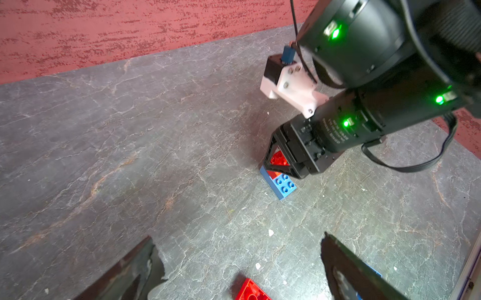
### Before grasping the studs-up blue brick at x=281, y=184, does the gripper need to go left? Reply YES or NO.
NO

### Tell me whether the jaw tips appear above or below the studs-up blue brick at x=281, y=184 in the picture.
In the picture, the jaw tips are below the studs-up blue brick at x=281, y=184.

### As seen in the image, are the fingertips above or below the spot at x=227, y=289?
In the image, the fingertips are above the spot at x=227, y=289.

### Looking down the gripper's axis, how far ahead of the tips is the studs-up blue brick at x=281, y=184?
17.3 cm along the approach axis.

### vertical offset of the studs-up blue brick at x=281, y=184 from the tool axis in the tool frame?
You'd move 9.7 cm down.

